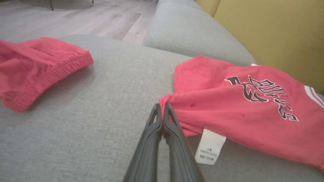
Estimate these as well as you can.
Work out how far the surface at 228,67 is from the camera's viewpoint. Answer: around 33.3 centimetres
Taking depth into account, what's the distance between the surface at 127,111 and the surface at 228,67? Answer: around 29.7 centimetres
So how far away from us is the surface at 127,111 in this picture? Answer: around 17.7 centimetres
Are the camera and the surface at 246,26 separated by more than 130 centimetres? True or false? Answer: false
